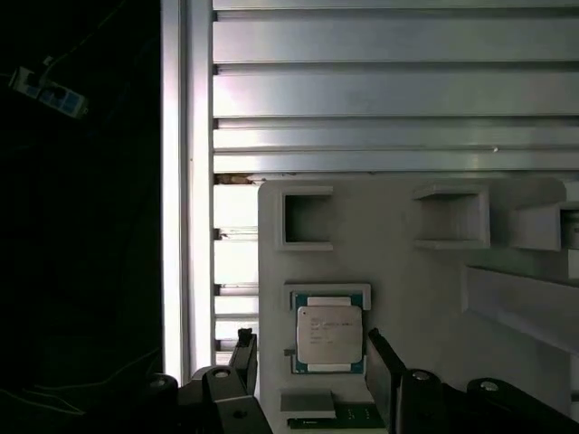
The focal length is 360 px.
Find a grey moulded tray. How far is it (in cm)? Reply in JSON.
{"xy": [455, 219], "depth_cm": 24.4}
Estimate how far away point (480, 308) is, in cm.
22.9
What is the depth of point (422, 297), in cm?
24.9
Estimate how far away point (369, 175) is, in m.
0.258
